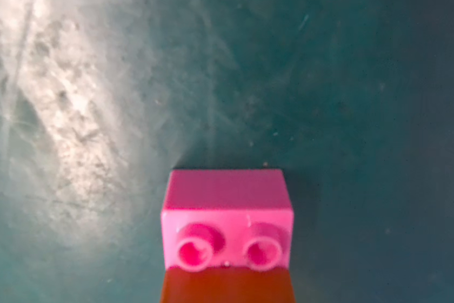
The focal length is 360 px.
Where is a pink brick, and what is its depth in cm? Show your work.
Pixel: (225, 210)
Edge pixels: (161, 220), (292, 219)
Apparent span = sqrt((292 - 161)**2 + (220 - 219)**2) = 131 px
Real span ~ 3.0 cm
Depth = focal length * real span / apparent span = 360 * 3.0 / 131 = 8.2 cm
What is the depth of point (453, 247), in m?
0.115
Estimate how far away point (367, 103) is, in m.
0.094
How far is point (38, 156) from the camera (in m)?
0.099
